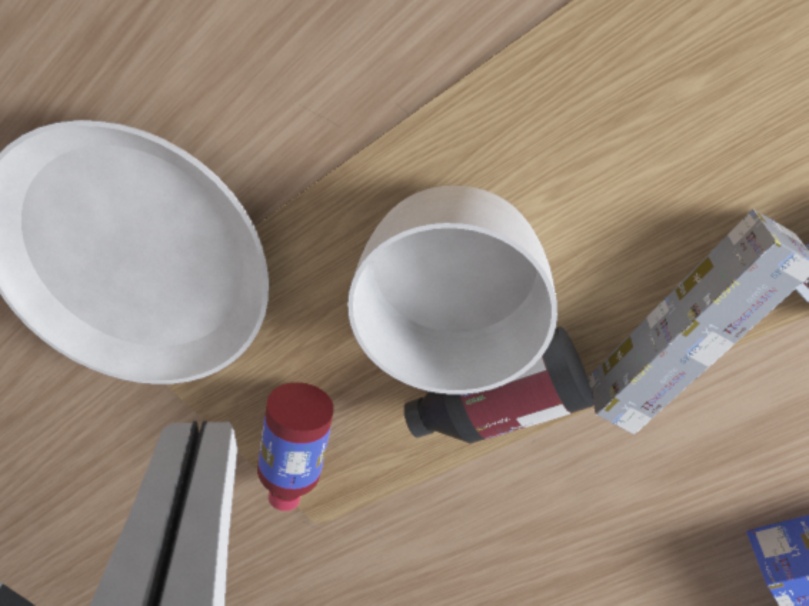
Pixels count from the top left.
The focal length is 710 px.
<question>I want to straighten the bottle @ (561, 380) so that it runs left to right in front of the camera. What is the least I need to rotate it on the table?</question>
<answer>29 degrees</answer>
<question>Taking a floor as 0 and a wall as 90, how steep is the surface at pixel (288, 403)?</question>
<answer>90 degrees</answer>
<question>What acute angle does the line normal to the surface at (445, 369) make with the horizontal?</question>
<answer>2 degrees</answer>
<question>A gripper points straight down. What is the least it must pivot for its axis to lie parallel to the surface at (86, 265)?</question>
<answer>90 degrees</answer>
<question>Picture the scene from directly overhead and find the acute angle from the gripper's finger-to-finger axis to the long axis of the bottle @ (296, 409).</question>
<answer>79 degrees</answer>
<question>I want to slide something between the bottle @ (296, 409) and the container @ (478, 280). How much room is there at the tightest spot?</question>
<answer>99 mm</answer>
